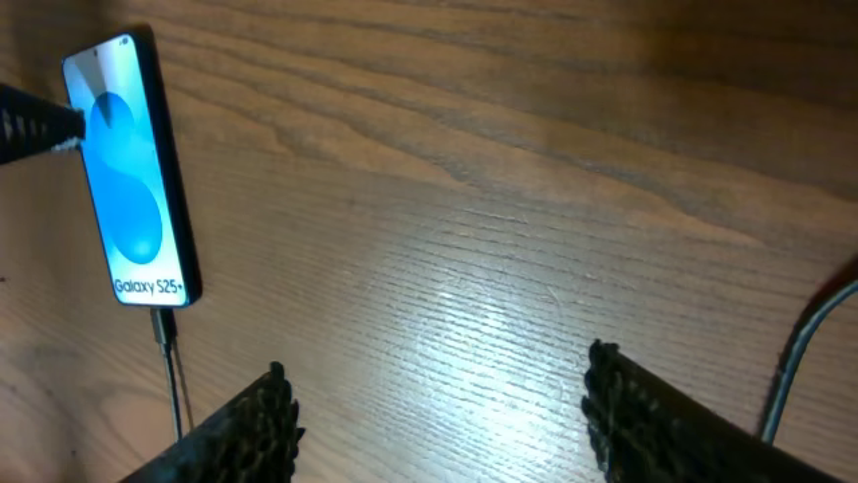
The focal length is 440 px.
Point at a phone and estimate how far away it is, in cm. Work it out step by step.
Pixel: (111, 73)
Endpoints: (106, 41), (157, 304)
Size in the image = √((157 - 106)² + (304 - 41)²) = 268 px
True size ≈ 15.3 cm
Depth = focal length × true size / size in the image = 440 × 15.3 / 268 = 25.1 cm
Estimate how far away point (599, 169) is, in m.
0.16
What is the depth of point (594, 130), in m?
0.16
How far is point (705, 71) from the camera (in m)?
0.14
